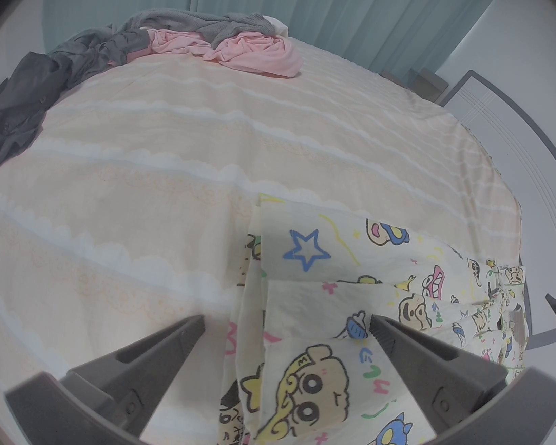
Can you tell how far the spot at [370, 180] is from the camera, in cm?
approx. 17.2 cm
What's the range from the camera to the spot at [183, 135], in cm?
approx. 13.7 cm
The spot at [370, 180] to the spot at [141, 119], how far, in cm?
approx. 24.6 cm
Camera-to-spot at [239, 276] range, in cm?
approx. 9.7 cm
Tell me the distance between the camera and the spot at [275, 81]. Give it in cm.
approx. 24.4 cm
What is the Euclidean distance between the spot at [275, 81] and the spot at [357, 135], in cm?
approx. 16.1 cm
